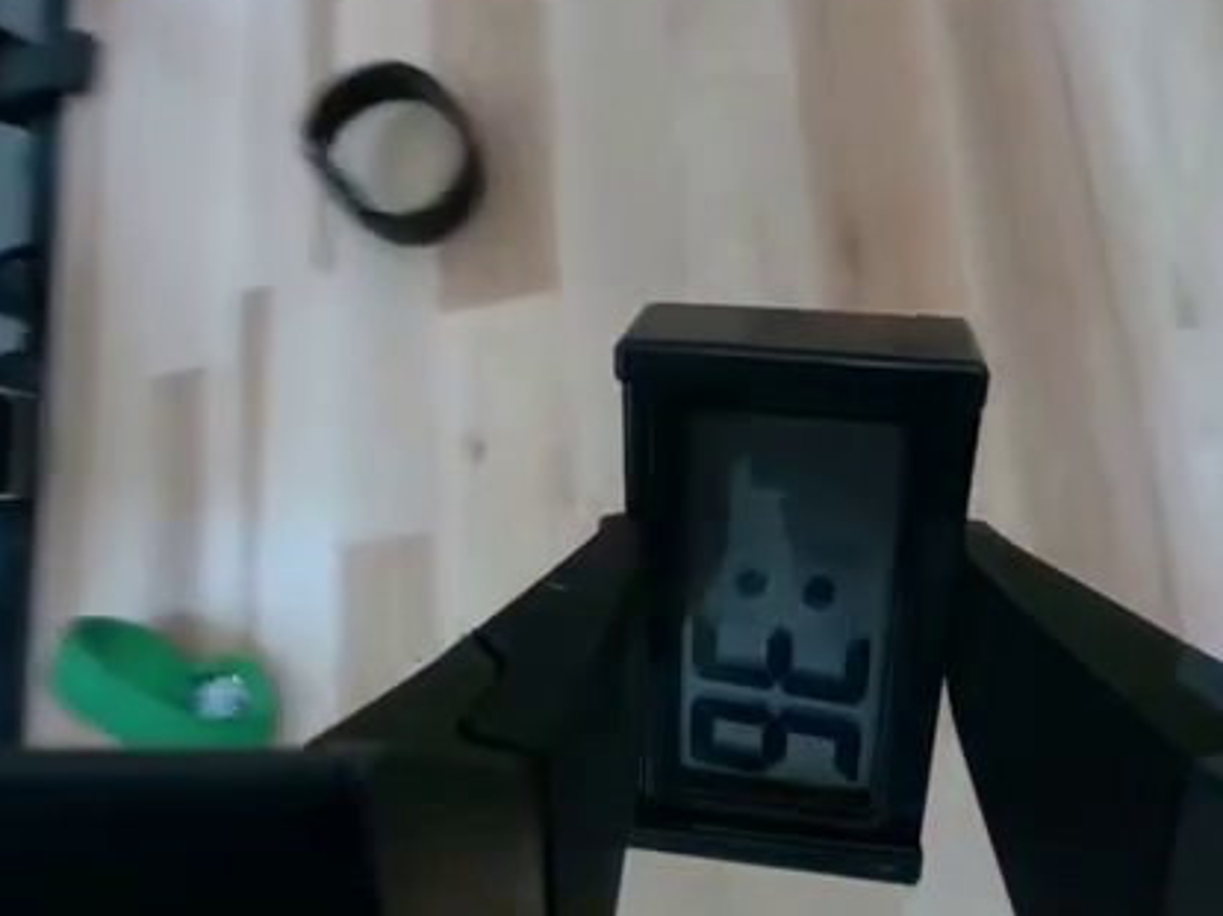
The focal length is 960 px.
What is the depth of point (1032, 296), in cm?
26.6
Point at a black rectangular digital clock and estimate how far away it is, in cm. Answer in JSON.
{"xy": [800, 410], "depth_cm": 9.5}
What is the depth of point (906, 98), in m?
0.288
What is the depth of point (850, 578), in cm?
10.0
